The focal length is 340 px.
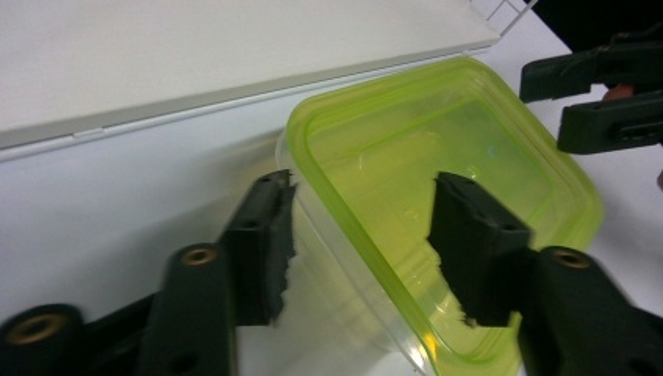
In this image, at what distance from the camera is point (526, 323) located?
0.071m

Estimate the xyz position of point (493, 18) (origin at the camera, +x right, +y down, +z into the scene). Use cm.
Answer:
(17.6, -18.5, 36.7)

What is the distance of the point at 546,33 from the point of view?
41.9cm

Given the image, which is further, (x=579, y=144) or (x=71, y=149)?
(x=579, y=144)

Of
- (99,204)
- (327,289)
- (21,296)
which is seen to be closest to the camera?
(21,296)

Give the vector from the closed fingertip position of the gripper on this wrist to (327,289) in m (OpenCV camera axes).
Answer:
(-0.011, 0.036, 0.032)

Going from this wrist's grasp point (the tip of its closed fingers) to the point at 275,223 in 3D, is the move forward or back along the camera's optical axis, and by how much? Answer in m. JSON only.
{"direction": "back", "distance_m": 0.033}

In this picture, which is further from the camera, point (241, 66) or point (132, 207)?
point (241, 66)

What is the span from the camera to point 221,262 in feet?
0.223

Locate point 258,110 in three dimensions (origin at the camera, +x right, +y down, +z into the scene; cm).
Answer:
(-3.8, -4.1, 17.7)

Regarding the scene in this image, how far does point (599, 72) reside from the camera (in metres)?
0.201

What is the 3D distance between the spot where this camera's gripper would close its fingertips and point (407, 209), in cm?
7.8

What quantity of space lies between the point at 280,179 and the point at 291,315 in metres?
0.063

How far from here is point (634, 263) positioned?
25.4 centimetres

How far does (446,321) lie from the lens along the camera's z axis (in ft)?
0.526

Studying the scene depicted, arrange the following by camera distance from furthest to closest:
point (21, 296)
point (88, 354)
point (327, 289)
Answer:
point (327, 289), point (21, 296), point (88, 354)

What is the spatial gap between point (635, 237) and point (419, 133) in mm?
213

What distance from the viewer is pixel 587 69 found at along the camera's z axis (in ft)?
0.660

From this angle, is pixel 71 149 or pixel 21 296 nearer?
pixel 21 296

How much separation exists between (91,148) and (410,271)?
149 millimetres

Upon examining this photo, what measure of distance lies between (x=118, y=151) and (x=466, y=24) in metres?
0.294

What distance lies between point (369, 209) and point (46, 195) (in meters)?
0.133

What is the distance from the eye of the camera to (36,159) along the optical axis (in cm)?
12.3

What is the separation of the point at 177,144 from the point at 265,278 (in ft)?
0.322

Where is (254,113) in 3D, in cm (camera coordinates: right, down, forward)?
(-4.0, -3.8, 17.5)

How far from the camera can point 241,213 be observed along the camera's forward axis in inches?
3.18

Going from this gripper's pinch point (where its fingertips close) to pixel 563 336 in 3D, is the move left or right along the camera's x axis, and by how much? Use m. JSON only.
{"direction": "right", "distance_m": 0.029}
